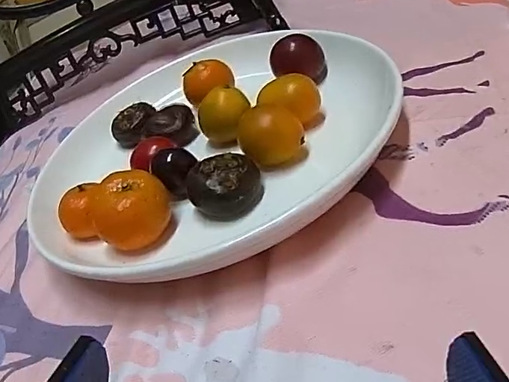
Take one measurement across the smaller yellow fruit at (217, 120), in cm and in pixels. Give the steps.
Actual size ≈ 3.8 cm
Edges: (209, 140), (232, 87)
Size in pixels = √((232 − 209)² + (140 − 87)²) = 58 px
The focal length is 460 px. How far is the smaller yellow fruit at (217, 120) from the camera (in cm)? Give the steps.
Depth = focal length × actual size ÷ size in pixels = 460 × 3.8 ÷ 58 = 30.1 cm
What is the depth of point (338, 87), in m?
0.319
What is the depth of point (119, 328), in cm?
22.5
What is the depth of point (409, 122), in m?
0.278
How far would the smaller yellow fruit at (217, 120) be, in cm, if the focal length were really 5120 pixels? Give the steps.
Depth = focal length × actual size ÷ size in pixels = 5120 × 3.8 ÷ 58 = 335.4 cm
